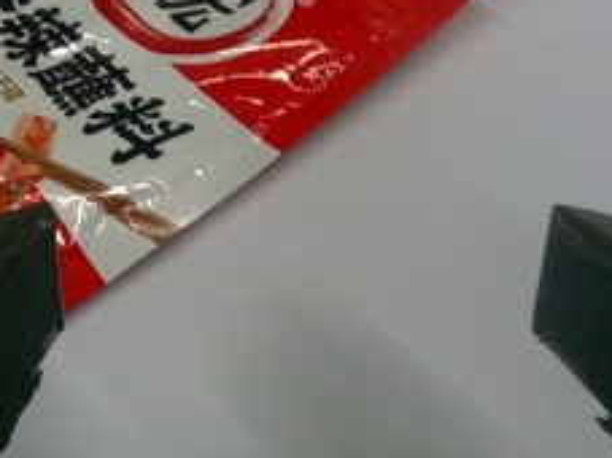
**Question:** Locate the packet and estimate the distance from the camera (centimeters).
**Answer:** (82, 52), 18 cm

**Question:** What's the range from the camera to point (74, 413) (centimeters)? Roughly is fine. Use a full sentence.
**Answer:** In camera coordinates, point (74, 413) has a depth of 13 cm.

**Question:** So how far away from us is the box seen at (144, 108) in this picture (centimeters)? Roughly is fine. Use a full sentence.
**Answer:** The camera can't see the box from here.

